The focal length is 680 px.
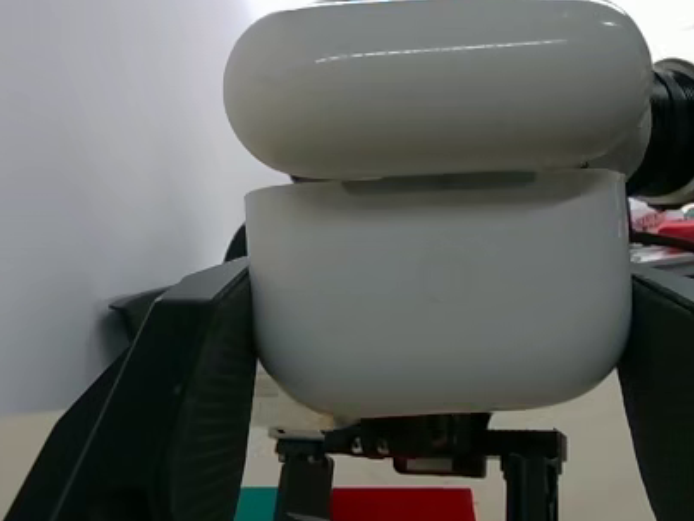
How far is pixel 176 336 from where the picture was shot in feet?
0.246

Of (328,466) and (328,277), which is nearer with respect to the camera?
(328,277)

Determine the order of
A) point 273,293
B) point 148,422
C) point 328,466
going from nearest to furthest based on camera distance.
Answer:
point 148,422
point 273,293
point 328,466

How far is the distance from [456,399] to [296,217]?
1.23 inches

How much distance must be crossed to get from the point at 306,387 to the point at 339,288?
14 millimetres

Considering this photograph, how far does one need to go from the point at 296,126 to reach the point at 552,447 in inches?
5.38

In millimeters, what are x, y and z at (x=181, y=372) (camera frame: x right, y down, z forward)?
(-17, 11, 70)

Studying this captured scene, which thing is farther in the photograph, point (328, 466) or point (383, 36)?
point (328, 466)

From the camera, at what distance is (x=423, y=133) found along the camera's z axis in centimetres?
7.6

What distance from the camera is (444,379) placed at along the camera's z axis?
86 mm

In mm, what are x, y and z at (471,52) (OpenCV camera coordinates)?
(14, -23, 73)

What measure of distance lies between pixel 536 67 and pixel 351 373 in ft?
0.143

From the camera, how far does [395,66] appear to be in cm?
7.3

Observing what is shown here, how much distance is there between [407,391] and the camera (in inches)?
3.43

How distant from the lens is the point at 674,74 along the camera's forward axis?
0.321m

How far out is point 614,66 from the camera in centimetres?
7.3

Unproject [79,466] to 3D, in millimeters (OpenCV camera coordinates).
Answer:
(-24, 19, 63)

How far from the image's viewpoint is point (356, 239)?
86 mm

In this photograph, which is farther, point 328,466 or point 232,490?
point 328,466

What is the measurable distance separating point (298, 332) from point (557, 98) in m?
0.043

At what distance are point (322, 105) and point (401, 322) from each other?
0.029m

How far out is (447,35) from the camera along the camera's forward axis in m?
0.074

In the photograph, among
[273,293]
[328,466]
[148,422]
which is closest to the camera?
[148,422]
